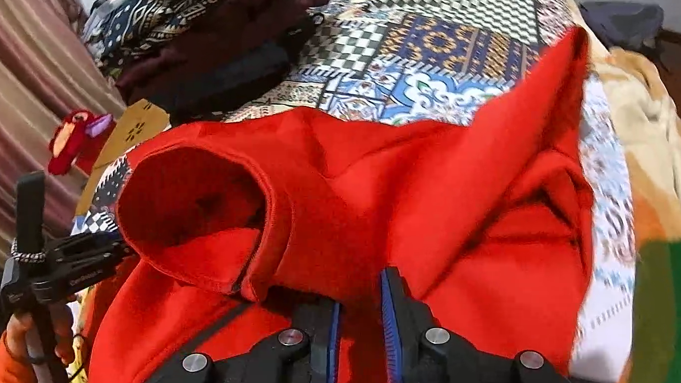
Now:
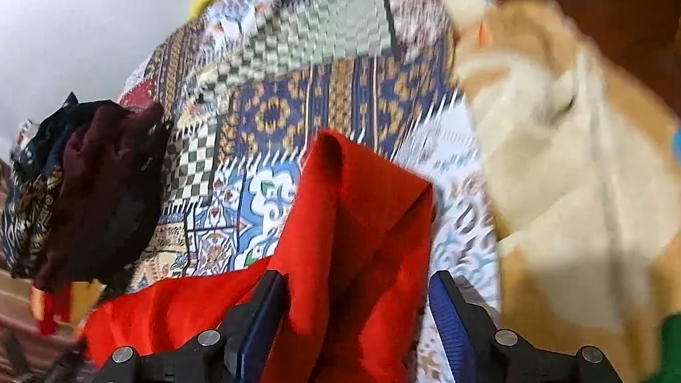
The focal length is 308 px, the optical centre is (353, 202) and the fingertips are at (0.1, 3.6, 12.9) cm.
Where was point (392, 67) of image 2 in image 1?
[537, 56]
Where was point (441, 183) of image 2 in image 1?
[586, 108]
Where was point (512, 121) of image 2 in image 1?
[627, 100]
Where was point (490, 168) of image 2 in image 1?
[614, 114]
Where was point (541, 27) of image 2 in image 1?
[646, 73]
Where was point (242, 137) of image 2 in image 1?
[409, 45]
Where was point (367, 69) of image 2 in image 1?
[519, 48]
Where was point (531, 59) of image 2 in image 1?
[639, 81]
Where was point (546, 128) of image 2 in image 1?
[644, 114]
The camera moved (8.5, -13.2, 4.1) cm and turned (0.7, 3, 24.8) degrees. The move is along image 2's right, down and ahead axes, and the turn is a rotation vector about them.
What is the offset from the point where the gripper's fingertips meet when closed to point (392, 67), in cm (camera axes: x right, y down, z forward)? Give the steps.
Match in image 1: (537, 56)
Lens distortion: too large to triangulate
Depth by eye ≈ 28.9 cm
Right of the camera ≈ 3.9 cm
Down from the camera ≈ -13.6 cm
Offset = (right, down, depth) − fingertips = (3.9, -13.6, 28.9) − (0.1, 3.6, 12.9) = (3.8, -17.2, 16.0) cm
Would closing now pinch that exact spot? no
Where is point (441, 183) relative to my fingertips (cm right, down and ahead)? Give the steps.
Match in image 1: (586, 108)
Lens distortion: too large to triangulate
Depth by eye ≈ 15.5 cm
Right of the camera ≈ 4.6 cm
Down from the camera ≈ -1.0 cm
Offset = (right, down, depth) − fingertips = (4.6, -1.0, 15.5) − (0.1, 3.6, 12.9) = (4.5, -4.6, 2.6) cm
Would closing now pinch that exact spot? no
